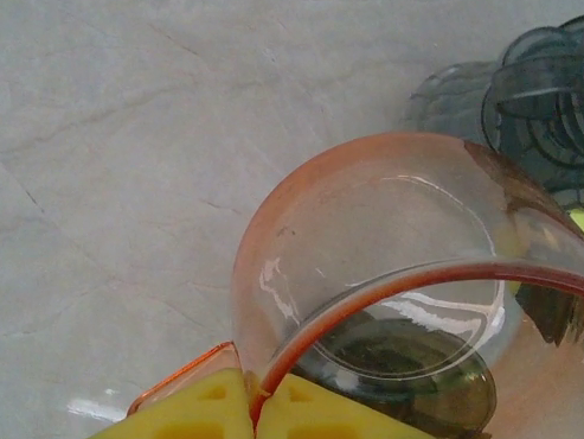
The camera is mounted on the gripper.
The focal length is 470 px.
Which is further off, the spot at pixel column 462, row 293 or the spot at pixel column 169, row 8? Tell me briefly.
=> The spot at pixel column 169, row 8.
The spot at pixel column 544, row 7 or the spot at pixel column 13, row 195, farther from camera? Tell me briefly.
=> I think the spot at pixel column 544, row 7.
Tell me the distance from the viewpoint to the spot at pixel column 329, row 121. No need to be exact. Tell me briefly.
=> Estimated at 32cm.
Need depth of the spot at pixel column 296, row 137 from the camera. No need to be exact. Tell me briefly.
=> I'd estimate 32cm.
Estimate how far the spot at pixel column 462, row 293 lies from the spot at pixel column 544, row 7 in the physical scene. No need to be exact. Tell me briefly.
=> About 30cm, straight-line.
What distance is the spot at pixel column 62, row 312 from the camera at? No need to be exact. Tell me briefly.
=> I'd say 28cm.
